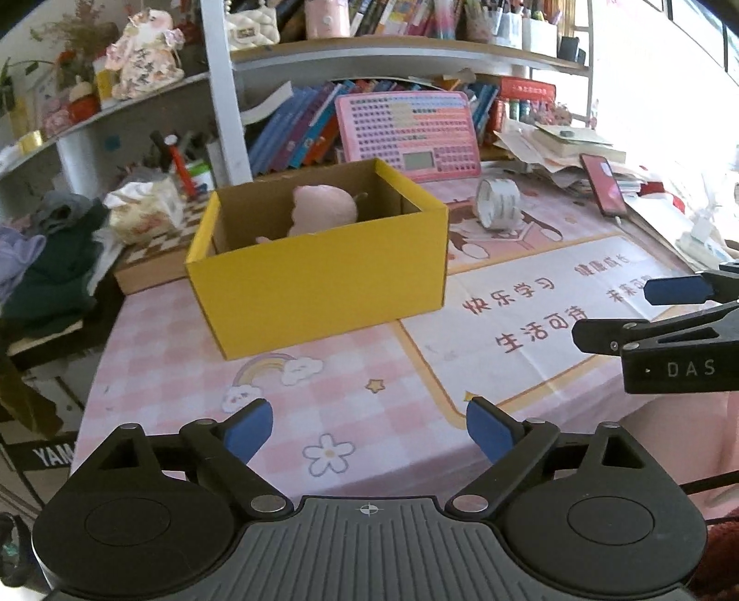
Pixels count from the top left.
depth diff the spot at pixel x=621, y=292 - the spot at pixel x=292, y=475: 141 millimeters
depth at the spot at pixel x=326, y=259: 293 millimeters
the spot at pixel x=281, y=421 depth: 275 millimeters
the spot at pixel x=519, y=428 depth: 96 millimeters
